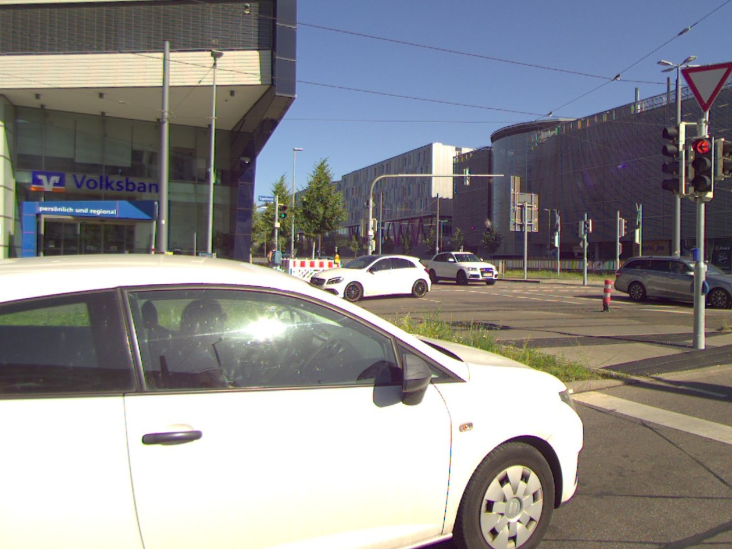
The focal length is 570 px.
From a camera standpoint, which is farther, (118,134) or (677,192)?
(118,134)

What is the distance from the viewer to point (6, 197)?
3001 centimetres

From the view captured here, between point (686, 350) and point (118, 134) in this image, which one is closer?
point (686, 350)

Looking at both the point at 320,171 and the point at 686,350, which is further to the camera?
the point at 320,171

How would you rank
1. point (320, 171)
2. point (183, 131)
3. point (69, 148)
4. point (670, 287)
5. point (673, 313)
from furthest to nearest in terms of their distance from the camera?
point (320, 171) → point (183, 131) → point (69, 148) → point (670, 287) → point (673, 313)

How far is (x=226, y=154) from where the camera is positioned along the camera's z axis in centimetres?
3462

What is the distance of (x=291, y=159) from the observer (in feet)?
134

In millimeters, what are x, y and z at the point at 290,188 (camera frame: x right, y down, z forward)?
(-5222, -5861, 41002)

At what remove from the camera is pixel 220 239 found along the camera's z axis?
34.6m

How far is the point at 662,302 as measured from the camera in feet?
54.7

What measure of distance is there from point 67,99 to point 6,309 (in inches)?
1257

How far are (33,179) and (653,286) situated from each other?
2961 cm

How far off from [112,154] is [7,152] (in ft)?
15.1

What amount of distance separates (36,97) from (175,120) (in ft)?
21.5

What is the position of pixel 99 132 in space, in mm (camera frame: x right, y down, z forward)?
(-14211, -7415, 32183)

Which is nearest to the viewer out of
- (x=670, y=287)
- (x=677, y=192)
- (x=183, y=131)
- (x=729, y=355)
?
(x=729, y=355)

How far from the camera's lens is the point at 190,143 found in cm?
3394

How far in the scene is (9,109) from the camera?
3038 cm

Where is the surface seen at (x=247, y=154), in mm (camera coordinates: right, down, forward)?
(-6339, -6300, 31688)

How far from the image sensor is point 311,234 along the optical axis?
36.8m

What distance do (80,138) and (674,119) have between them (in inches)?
1221

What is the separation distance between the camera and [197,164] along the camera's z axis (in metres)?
38.2

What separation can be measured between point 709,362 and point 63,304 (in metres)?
7.61
